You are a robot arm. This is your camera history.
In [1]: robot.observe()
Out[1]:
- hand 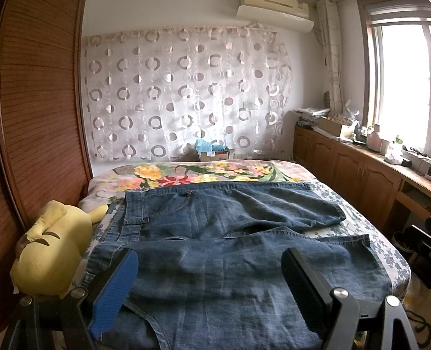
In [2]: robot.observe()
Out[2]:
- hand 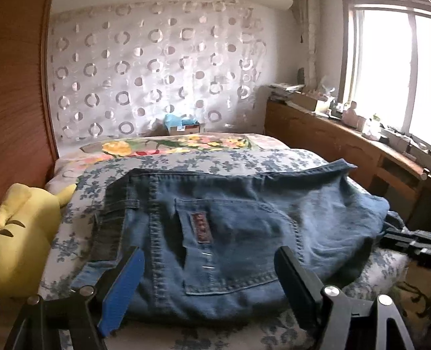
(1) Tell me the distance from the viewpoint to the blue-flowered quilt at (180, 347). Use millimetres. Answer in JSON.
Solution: {"answer_mm": 138}
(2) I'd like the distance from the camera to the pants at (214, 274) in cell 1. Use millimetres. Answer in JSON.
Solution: {"answer_mm": 263}
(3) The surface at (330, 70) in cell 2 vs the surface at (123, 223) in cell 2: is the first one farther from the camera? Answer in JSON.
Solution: {"answer": true}
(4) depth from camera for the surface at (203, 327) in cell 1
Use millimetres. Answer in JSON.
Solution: {"answer_mm": 191}
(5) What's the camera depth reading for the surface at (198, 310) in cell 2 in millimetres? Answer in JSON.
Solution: {"answer_mm": 158}
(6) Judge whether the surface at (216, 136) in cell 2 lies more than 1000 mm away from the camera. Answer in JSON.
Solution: {"answer": true}
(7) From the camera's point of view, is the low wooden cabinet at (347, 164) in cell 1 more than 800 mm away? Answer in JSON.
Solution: {"answer": true}
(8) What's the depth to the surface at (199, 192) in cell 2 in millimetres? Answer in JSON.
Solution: {"answer_mm": 318}
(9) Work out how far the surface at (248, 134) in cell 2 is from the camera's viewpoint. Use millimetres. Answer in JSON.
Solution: {"answer_mm": 1647}
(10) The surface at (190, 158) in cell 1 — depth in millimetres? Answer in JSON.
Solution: {"answer_mm": 2258}
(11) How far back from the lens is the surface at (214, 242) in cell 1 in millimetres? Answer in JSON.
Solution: {"answer_mm": 322}
